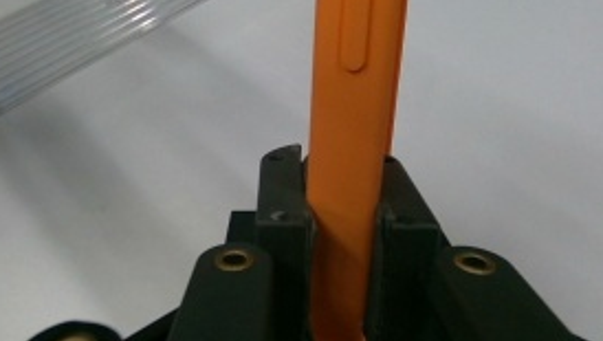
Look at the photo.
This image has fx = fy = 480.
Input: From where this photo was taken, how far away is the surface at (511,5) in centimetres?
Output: 28.7
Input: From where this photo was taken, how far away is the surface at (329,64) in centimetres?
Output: 6.9
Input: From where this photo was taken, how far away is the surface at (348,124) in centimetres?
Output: 7.2
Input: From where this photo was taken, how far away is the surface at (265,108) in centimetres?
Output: 24.3
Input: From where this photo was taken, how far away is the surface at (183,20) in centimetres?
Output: 29.8
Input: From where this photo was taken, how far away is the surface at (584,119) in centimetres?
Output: 22.7
